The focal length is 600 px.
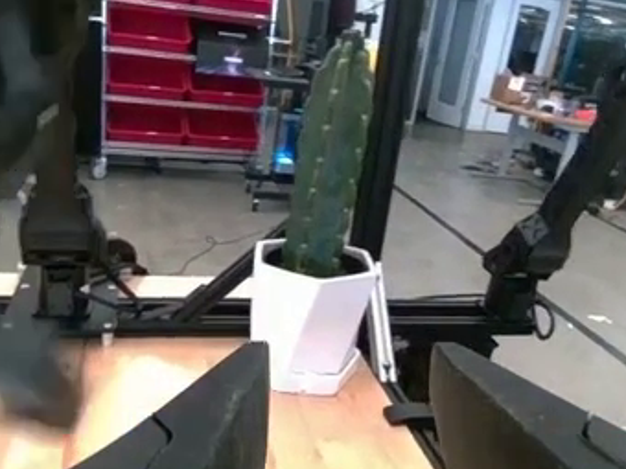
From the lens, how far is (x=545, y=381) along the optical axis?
2403 millimetres

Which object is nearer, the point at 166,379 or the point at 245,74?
the point at 166,379

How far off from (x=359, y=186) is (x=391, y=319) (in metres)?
0.205

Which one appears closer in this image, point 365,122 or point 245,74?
point 365,122

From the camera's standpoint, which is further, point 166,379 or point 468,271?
point 468,271

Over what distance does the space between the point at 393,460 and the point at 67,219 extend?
1.415 feet

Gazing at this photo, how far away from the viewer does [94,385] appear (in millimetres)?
613

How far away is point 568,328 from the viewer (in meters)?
2.923

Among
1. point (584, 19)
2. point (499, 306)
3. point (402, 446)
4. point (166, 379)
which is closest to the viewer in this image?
point (402, 446)

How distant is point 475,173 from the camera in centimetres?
580.2

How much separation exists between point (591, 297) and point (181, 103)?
3041mm

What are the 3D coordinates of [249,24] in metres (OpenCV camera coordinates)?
(-0.457, -1.493, 4.344)

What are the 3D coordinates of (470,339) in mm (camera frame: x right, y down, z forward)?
(222, 149, 839)

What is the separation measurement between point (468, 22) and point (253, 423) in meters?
5.995

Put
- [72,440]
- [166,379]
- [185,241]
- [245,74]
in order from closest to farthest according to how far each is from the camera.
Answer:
[72,440]
[166,379]
[185,241]
[245,74]

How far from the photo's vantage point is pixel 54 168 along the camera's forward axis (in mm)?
628

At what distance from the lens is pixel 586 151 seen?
0.699 meters

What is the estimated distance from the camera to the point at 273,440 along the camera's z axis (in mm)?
566

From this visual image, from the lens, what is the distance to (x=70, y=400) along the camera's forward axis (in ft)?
0.593

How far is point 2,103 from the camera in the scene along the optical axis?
0.200 metres

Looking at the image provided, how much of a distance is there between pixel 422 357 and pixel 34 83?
2.285 feet

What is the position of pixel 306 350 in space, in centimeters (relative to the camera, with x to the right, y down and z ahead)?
(-0.7, 12.4, 63.0)

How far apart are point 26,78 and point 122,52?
4455 millimetres
